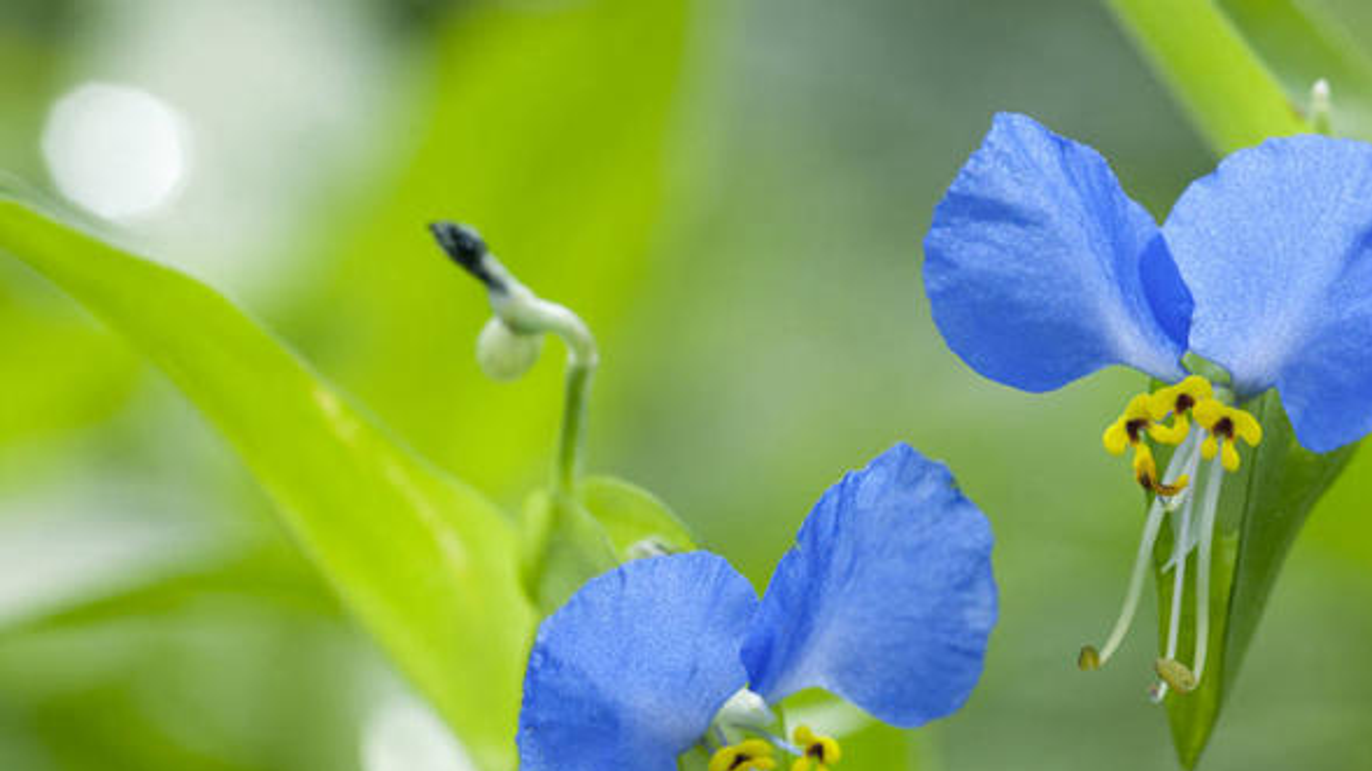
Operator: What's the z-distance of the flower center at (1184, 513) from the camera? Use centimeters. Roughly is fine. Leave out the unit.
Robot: 15
